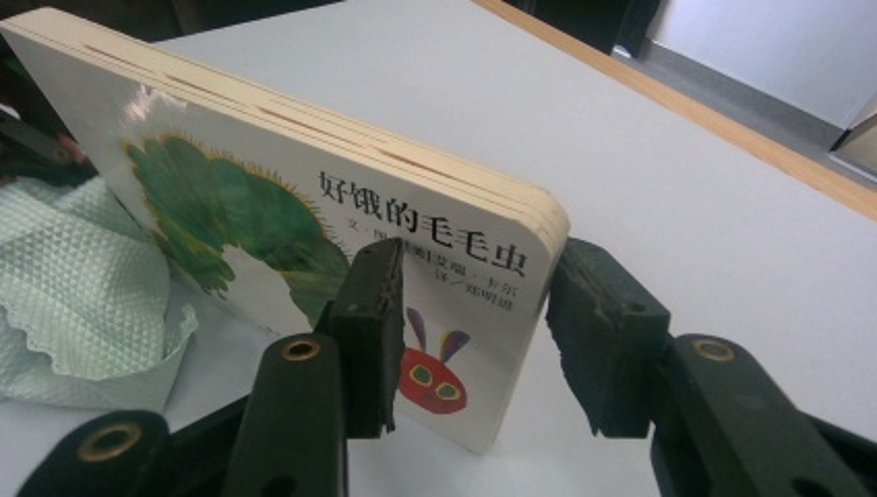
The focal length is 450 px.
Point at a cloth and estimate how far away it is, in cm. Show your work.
Pixel: (92, 351)
Endpoints: (98, 179), (98, 406)
Apparent size = 406 - 179 = 227 px
Physical size ≈ 9.5 cm
Distance from the camera = focal length * physical size / apparent size = 450 * 9.5 / 227 = 18.8 cm
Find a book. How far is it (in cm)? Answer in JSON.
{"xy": [263, 183], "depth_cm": 11.4}
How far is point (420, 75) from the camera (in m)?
0.377
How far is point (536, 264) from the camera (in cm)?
8.5
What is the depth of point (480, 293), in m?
0.096
